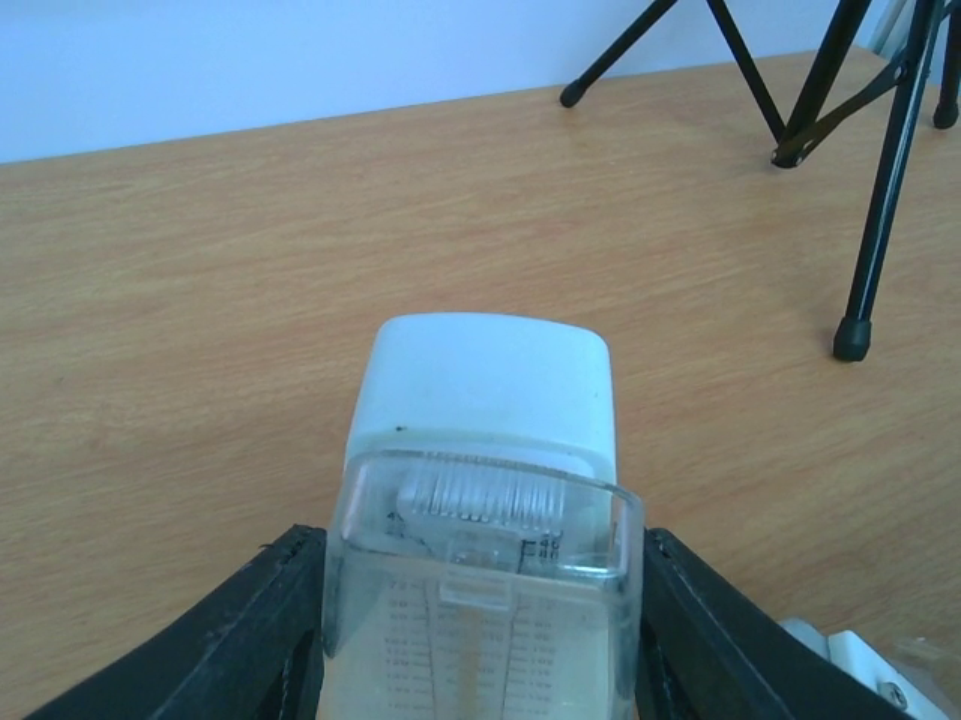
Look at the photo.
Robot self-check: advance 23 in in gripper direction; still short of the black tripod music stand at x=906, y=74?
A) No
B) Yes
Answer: A
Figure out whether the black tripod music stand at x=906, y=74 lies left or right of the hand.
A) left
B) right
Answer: B
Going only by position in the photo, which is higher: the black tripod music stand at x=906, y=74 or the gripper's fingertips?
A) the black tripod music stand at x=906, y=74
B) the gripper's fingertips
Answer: A
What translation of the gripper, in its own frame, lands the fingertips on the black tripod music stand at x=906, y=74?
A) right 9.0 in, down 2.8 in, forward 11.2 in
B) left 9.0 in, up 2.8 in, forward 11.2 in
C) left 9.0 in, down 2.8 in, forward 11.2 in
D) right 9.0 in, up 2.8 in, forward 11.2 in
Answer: D
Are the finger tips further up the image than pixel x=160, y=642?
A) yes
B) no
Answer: A
